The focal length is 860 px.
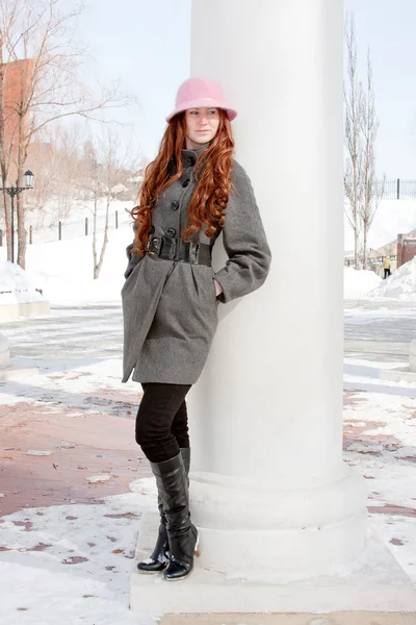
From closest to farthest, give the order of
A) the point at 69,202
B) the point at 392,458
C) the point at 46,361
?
the point at 392,458 → the point at 46,361 → the point at 69,202

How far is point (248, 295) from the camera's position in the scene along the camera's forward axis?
9.78ft

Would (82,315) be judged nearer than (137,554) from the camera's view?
No

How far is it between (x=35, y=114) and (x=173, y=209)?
25.0 meters

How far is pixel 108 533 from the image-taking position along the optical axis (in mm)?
3633

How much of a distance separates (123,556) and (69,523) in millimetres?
556

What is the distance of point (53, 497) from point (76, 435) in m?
1.67

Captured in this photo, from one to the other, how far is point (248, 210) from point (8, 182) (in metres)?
42.0

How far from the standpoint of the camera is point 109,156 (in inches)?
1560

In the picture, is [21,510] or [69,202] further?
[69,202]

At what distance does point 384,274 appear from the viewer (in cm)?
3747

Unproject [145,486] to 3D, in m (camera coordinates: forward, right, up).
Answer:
(4.50, -0.33, -0.92)

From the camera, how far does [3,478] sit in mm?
4703

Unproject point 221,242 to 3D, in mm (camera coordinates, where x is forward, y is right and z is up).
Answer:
(3000, 46, 246)

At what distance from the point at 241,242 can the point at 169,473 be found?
810 millimetres

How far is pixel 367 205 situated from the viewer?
37062mm

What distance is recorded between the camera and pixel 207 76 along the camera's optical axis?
9.98 ft

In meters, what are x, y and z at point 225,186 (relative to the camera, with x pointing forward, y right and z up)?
(2.82, 0.06, 0.41)

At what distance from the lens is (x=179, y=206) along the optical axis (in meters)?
2.88

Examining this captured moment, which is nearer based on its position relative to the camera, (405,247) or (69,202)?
(405,247)

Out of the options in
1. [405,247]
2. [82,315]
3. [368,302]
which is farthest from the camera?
[405,247]

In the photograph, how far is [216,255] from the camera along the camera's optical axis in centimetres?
302

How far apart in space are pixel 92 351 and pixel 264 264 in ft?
29.4
